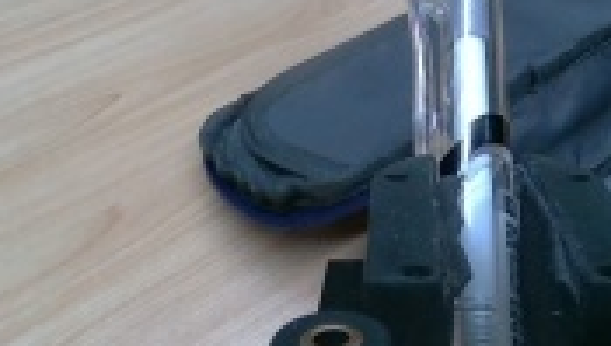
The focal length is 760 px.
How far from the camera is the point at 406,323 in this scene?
0.079 meters

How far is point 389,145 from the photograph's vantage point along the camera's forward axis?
0.240m

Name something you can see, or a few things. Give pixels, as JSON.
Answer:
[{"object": "pen", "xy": [459, 43]}]

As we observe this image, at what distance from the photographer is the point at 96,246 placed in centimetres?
27.9

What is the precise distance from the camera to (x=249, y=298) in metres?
0.256

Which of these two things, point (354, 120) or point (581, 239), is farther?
point (354, 120)

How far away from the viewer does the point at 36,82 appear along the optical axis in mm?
348

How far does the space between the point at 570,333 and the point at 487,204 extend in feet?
0.107

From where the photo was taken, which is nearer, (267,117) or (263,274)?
(263,274)

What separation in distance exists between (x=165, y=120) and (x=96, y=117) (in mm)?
30

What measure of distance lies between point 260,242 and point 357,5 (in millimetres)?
142

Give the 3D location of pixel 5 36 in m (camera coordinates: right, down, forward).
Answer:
(-0.139, -0.064, 0.374)

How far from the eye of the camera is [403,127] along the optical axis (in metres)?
0.249

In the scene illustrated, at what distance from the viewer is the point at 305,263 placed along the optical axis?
0.262 m

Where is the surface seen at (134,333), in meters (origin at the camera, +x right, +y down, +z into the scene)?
(-0.054, 0.052, 0.253)

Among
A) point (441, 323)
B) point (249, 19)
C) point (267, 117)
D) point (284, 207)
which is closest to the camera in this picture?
point (441, 323)

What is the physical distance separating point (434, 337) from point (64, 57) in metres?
0.311

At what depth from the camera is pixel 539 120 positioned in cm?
25.1
